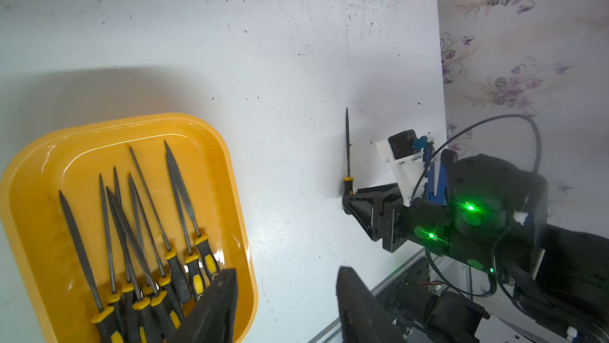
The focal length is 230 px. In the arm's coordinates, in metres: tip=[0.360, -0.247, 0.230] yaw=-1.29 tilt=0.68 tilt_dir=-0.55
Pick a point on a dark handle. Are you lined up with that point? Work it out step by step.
Dark handle: pixel (210, 264)
Spot straight below the gripper: (197, 187)
Error right in the picture ≈ 0.012 m
Error up in the picture ≈ -0.088 m
Picture right, in the arm's axes = (cos(yaw), sin(yaw)) = (cos(-1.29), sin(-1.29)) = (0.277, -0.961)
Picture up, in the arm's axes = (-sin(yaw), cos(yaw)) = (0.961, 0.277)
Move = error right × picture right + error up × picture up = 0.012 × (0.277, -0.961) + (-0.088) × (0.961, 0.277) = (-0.081, -0.036) m
Goal = tip + move = (0.360, -0.247) + (-0.081, -0.036) = (0.279, -0.283) m
Length of the move = √((-0.081)² + (-0.036)²) = 0.089 m
Lined up (within 0.02 m)? 0.089 ≥ 0.02, so no
